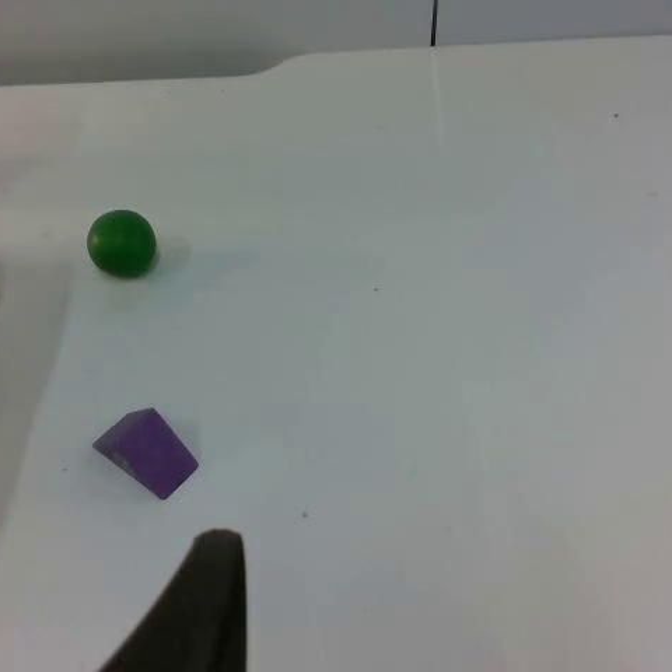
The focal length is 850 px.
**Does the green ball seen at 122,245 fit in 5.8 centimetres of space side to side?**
Yes.

